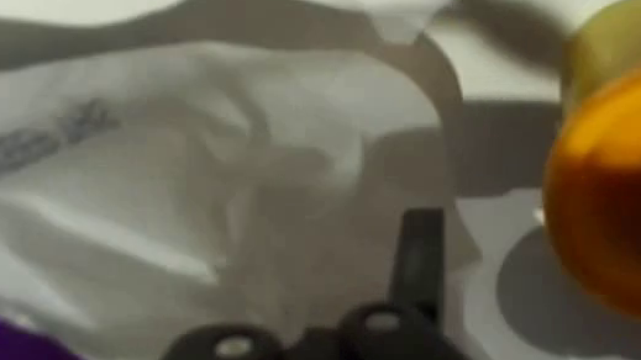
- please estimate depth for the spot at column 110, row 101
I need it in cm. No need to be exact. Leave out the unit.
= 18
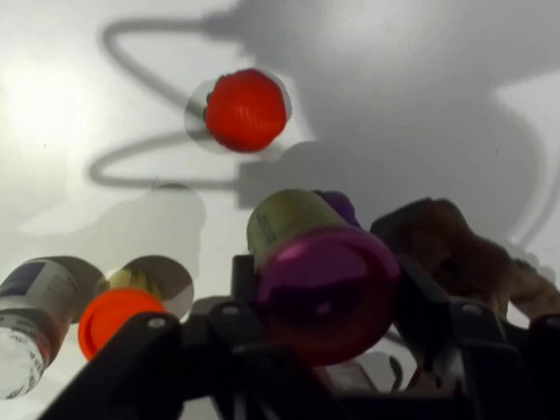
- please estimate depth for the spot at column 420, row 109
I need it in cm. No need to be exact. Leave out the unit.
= 31
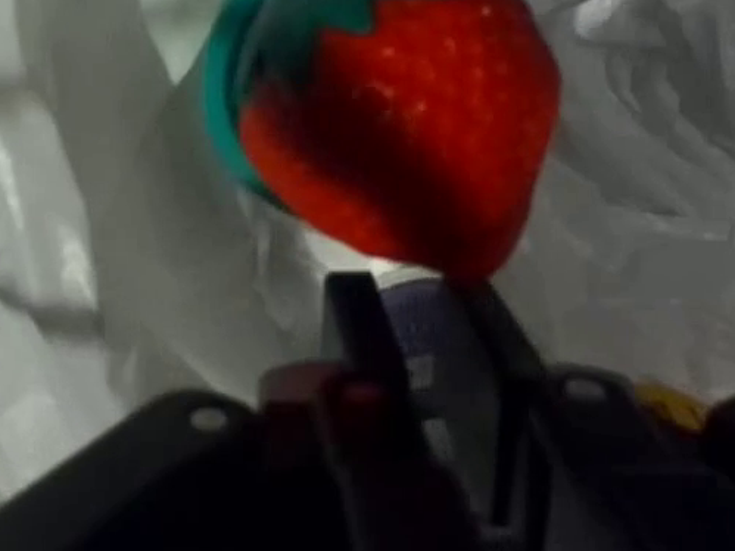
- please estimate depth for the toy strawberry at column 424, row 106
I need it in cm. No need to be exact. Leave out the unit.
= 14
